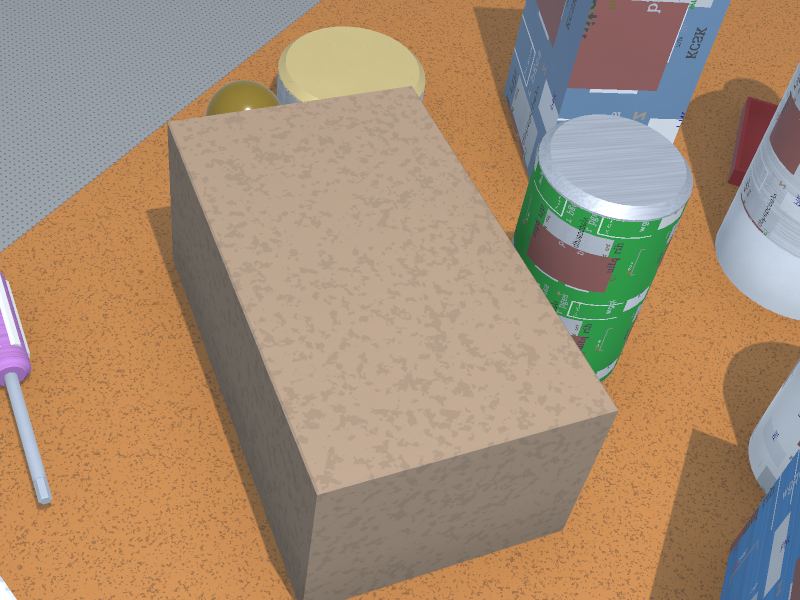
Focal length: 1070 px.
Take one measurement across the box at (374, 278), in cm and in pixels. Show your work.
Actual span ≈ 21.8 cm
Edges: (310, 101), (476, 557)
Apparent span = sqrt((476 - 310)^2 + (557 - 101)^2) = 485 px
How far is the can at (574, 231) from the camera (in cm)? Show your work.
Actual span ≈ 6.4 cm
Edges: (521, 208), (657, 268)
Apparent span = sqrt((657 - 521)^2 + (268 - 208)^2) = 149 px
Depth = focal length * actual span / apparent span = 1070 * 6.4 / 149 = 46.0 cm
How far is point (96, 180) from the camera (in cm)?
57.4
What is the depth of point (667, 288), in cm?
57.4
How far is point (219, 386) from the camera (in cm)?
49.2
